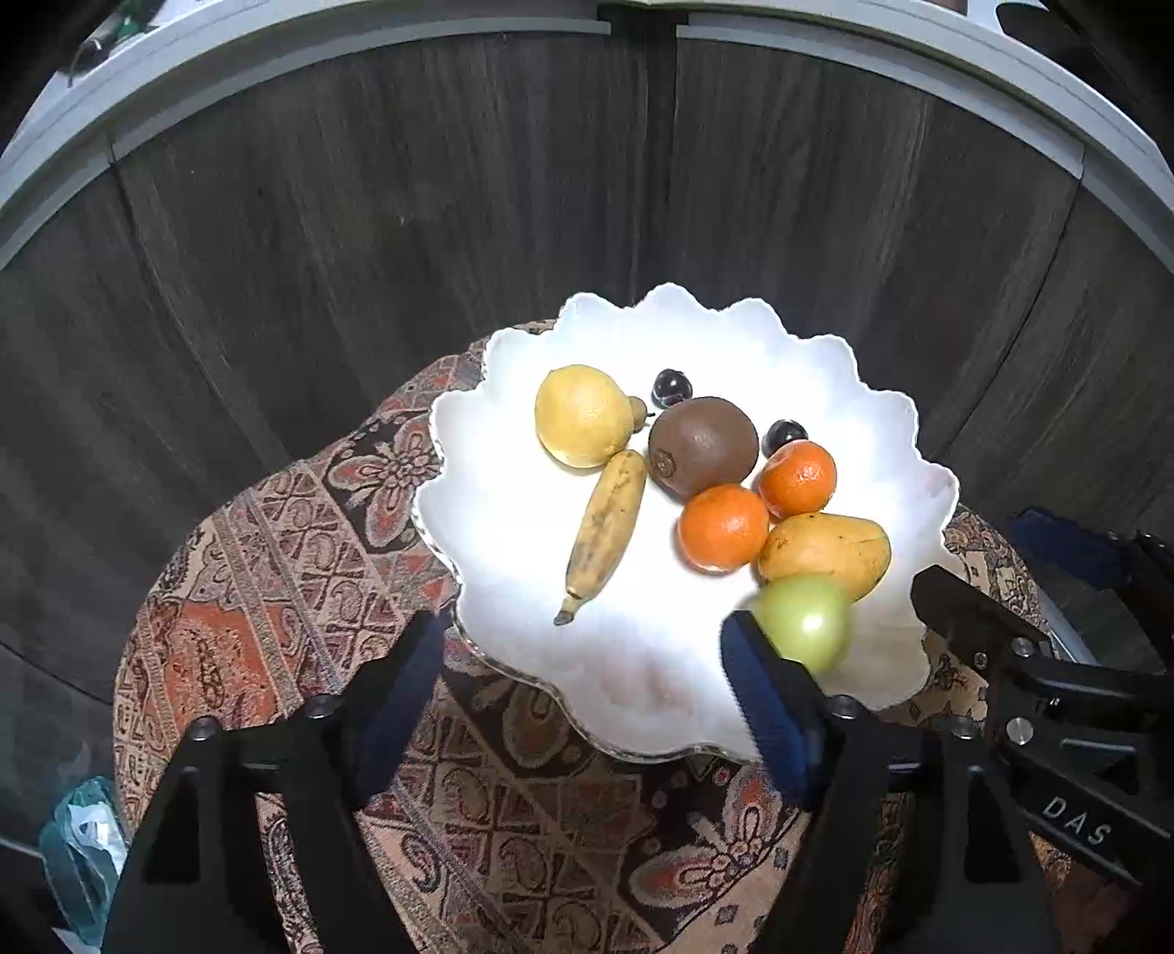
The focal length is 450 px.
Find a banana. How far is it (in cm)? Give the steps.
Position in the image: (605, 532)
Endpoints: (578, 531), (627, 548)
Size in the image = √((627 − 578)² + (548 − 531)²) = 52 px
Real size ≈ 2.5 cm
Distance from the camera = focal length × real size / size in the image = 450 × 2.5 / 52 = 21.6 cm
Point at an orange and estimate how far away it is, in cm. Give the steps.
Position in the image: (721, 526)
Endpoints: (710, 488), (736, 568)
Size in the image = √((736 − 710)² + (568 − 488)²) = 84 px
Real size ≈ 4.1 cm
Distance from the camera = focal length × real size / size in the image = 450 × 4.1 / 84 = 22.0 cm
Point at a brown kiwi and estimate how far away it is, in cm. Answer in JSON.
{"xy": [704, 444], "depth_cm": 22.6}
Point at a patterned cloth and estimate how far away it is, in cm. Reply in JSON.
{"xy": [293, 585], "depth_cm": 22.9}
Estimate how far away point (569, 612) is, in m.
0.20
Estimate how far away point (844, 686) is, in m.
0.16
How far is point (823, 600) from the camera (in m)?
0.16
